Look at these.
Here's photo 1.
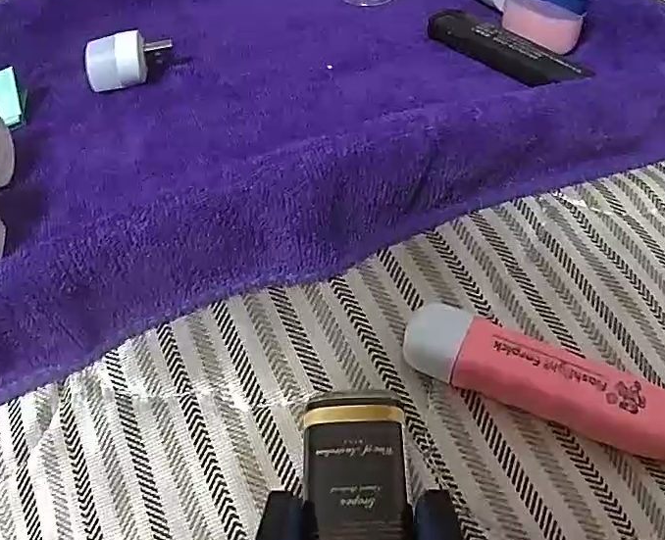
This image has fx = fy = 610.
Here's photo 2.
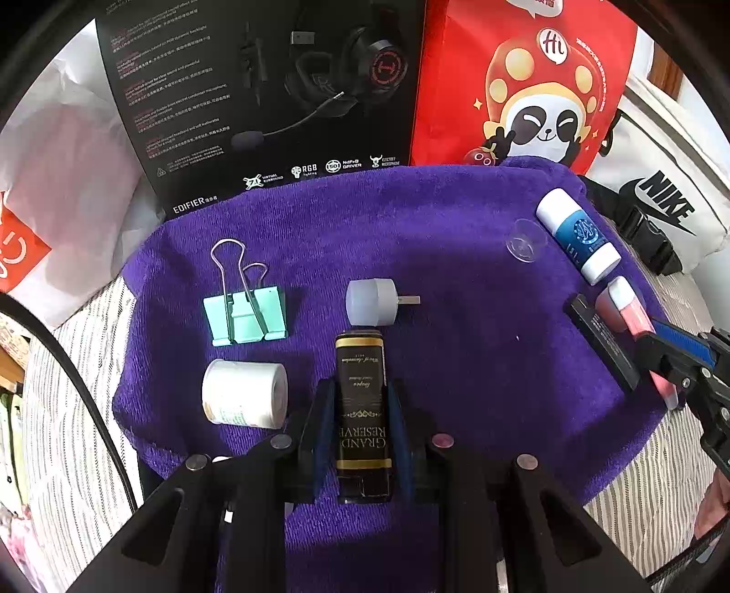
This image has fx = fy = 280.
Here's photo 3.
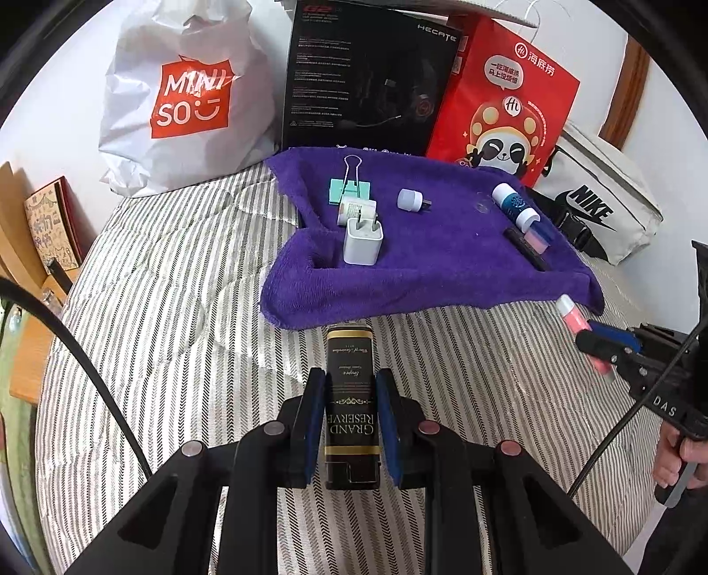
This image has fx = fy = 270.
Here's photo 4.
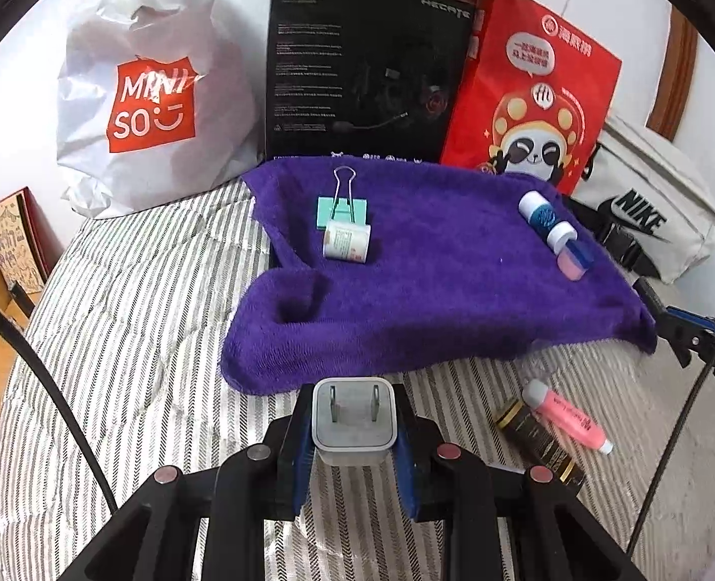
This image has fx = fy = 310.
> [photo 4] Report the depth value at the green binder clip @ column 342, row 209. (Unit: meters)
Looks like 0.255 metres.
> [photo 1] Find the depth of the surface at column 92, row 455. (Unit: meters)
Looks like 0.135 metres.
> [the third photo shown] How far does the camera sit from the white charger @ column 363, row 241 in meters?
I'd estimate 0.198 metres.
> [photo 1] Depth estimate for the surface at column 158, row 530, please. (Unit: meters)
Roughly 0.121 metres.
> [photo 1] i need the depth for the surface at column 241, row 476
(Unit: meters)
Roughly 0.129 metres from the viewpoint.
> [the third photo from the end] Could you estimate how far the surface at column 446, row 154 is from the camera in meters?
The depth is 0.187 metres.
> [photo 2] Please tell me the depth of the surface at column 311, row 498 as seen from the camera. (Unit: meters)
Somewhere near 0.065 metres.
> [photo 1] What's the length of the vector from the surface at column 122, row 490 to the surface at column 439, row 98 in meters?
That's roughly 0.167 metres.
